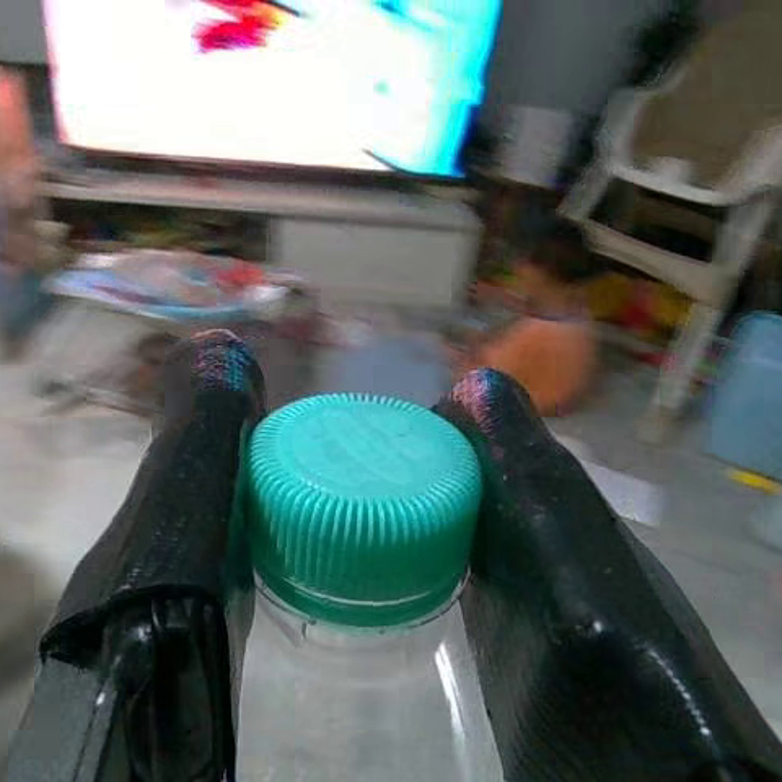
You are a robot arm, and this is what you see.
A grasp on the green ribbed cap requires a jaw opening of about 2.5 cm.
